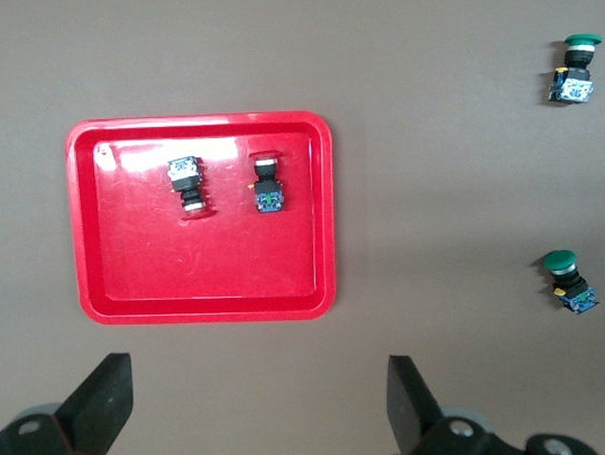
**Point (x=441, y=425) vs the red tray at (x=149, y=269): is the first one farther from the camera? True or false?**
False

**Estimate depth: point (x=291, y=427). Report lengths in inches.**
Its depth is about 24.4 inches.

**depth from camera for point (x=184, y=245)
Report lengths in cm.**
Depth: 57.7 centimetres.

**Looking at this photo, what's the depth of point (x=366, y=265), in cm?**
The depth is 58.9 centimetres.

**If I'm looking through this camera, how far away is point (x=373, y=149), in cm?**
Roughly 56.7 centimetres.

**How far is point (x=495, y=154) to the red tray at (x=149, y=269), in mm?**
482 millimetres or so.

